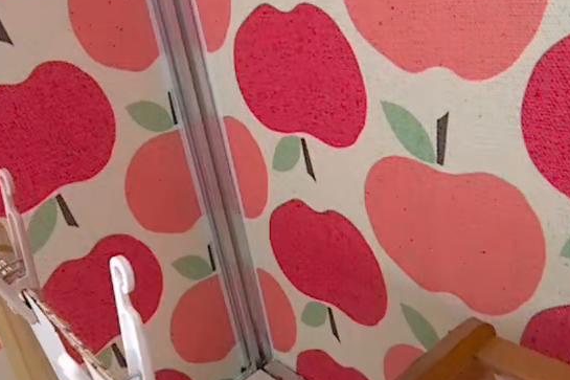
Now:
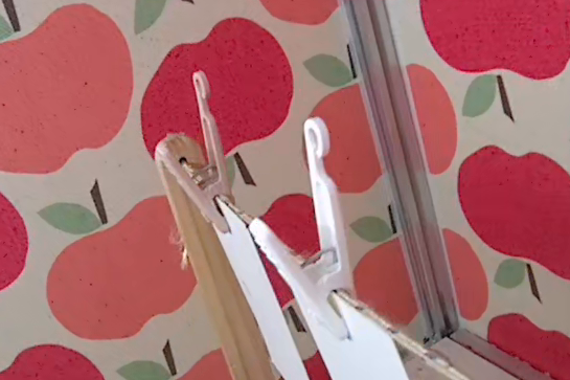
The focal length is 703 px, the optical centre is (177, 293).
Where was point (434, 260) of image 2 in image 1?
[249, 295]
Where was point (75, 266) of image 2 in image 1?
out of view
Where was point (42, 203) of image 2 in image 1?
out of view
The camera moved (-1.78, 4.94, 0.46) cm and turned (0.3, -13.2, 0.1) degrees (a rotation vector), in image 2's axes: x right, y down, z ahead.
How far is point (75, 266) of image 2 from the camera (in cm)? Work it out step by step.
In image 1: out of view, so can't triangulate
Depth by eye ~ 77.9 cm
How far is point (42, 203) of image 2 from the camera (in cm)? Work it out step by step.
In image 1: out of view, so can't triangulate
Depth by eye ~ 74.5 cm
